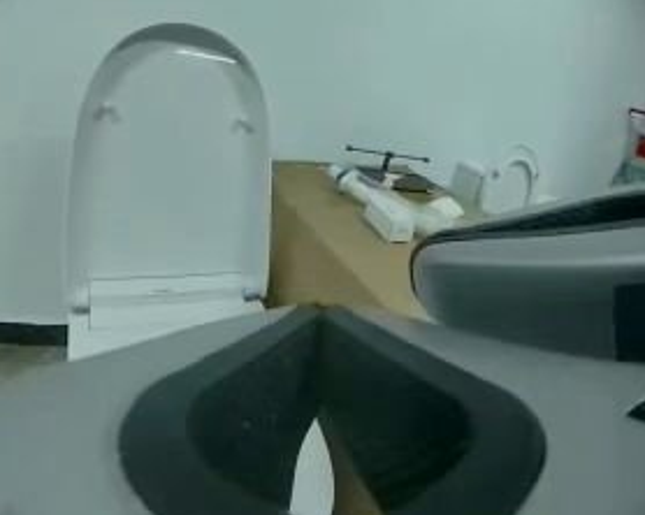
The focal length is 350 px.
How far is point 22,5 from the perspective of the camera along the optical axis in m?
0.492

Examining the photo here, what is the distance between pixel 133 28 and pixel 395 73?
0.771 m

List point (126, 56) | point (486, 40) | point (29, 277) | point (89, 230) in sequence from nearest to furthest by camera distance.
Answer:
point (126, 56) → point (89, 230) → point (29, 277) → point (486, 40)

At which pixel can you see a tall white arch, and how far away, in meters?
(170,158), 0.607 meters

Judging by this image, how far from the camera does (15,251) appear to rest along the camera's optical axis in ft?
2.637

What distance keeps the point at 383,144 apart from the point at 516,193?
1.862 feet

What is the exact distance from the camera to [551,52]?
126.8 centimetres

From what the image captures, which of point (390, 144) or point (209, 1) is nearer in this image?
point (209, 1)

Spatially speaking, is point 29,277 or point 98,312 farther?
point 29,277

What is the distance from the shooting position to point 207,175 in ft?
2.141

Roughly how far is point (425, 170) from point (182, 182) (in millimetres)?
900

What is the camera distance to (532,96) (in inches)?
52.72

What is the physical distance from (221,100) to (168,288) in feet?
1.258

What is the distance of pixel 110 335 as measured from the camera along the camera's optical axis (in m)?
0.608

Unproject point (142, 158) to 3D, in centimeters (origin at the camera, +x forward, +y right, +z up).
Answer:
(58.3, -33.1, 16.4)

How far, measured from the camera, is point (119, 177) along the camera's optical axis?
1.888 ft

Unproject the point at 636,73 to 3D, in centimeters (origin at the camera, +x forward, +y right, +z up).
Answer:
(183.5, 236.2, 114.3)

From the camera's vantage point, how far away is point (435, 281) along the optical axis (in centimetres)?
9.3
